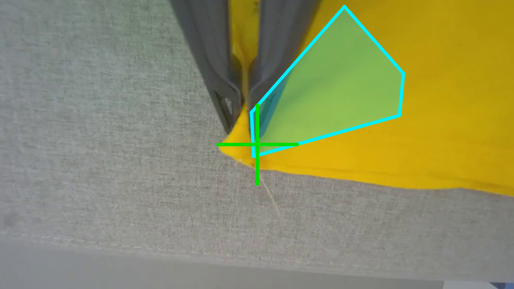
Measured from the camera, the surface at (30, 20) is 4.8 inches away.
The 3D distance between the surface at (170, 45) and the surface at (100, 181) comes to 2.9 inches.
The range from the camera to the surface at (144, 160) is 4.8 inches.
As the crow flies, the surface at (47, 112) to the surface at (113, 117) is 1.4 inches.
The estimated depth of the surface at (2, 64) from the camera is 5.0 inches.
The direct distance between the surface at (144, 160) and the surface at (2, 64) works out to 3.6 inches.
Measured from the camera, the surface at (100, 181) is 4.8 inches away.
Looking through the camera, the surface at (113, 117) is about 5.2 inches away.
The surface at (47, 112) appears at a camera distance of 5.2 inches.
